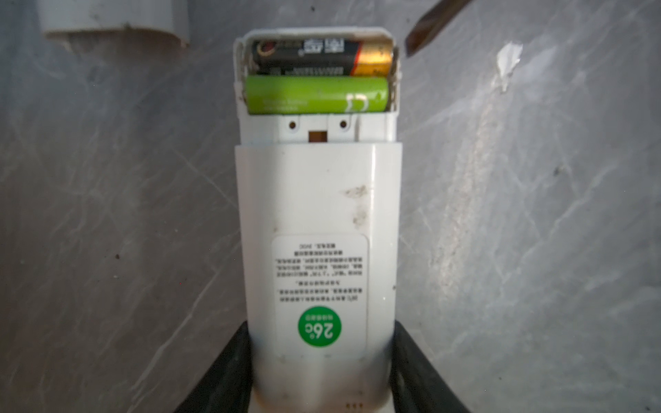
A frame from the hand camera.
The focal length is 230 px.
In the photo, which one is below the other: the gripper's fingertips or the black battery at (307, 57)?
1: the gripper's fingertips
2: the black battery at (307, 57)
1
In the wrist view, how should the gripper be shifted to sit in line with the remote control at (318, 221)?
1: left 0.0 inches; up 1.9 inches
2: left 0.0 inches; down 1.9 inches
1
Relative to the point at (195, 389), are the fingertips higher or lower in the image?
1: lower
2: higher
2
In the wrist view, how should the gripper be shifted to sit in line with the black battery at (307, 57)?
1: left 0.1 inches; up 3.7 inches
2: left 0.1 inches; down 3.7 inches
1
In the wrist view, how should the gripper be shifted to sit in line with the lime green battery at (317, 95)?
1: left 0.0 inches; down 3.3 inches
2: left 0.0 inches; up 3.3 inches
2
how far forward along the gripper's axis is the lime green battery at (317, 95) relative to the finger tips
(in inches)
0.6 inches.
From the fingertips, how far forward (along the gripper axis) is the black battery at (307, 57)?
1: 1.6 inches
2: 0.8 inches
2
